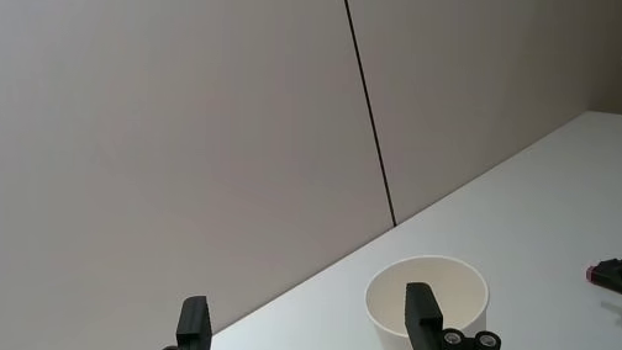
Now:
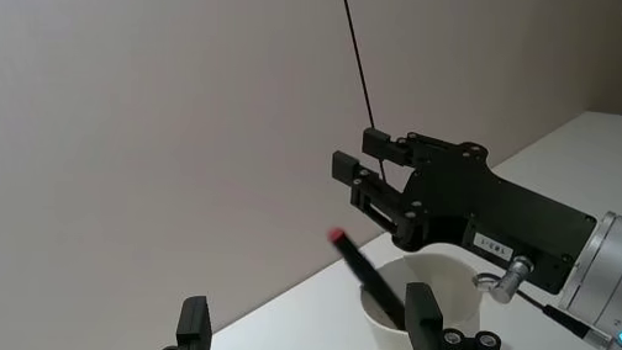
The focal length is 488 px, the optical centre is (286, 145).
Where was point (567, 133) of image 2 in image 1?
[568, 133]
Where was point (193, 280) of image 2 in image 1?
[194, 281]
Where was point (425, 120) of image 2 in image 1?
[426, 119]
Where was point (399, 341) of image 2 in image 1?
[399, 342]
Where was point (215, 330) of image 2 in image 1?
[216, 330]
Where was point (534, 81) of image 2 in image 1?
[536, 81]
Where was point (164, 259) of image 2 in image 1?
[166, 259]
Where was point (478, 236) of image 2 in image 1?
moved
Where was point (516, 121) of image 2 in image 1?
[517, 121]
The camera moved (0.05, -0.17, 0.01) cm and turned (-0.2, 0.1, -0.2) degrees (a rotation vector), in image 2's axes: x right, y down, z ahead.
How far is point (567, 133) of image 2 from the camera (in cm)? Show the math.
Match in image 1: (568, 133)
Lens distortion: small
Corrected for the turn = (568, 133) rotated by (0.2, -0.1, 0.2) degrees = (567, 132)
Disparity in y = 132 - 133 = -1 px, too small to triangulate
Estimated depth ~ 75.9 cm
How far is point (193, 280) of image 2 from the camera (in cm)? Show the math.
Match in image 1: (194, 281)
Lens distortion: small
Corrected for the turn = (194, 281) rotated by (0.2, -0.1, 0.2) degrees = (193, 279)
Disparity in y = 279 - 280 = -1 px, too small to triangulate
Estimated depth ~ 51.9 cm
